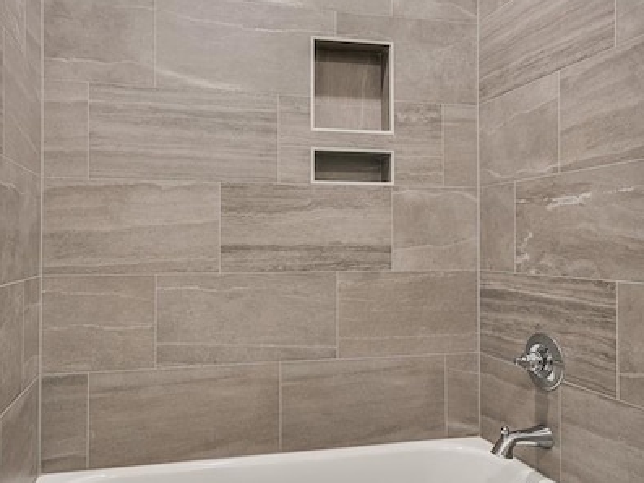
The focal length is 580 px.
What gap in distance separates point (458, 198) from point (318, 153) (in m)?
0.53

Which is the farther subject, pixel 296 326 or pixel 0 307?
pixel 296 326

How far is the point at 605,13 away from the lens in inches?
58.0

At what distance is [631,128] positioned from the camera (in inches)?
54.4

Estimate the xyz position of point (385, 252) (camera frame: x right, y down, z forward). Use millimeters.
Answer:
(217, 36, 2004)

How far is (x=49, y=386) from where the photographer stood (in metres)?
1.74

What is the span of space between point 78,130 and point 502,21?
1417mm

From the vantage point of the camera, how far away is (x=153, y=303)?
1.81m

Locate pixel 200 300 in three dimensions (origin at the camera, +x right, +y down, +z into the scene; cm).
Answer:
(-39, 19, 184)

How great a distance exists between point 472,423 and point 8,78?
1802 mm

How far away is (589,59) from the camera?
1531mm

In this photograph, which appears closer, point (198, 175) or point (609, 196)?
point (609, 196)

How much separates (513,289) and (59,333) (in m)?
1.43

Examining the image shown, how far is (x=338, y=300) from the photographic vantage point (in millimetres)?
1961

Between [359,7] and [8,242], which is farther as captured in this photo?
[359,7]

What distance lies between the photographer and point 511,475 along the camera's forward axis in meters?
1.78

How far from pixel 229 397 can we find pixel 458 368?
2.67 ft

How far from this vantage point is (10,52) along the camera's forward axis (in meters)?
1.34

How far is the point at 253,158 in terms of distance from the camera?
6.14ft

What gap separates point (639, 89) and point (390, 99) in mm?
825

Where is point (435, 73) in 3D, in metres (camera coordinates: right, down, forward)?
(0.40, -0.59, 2.04)
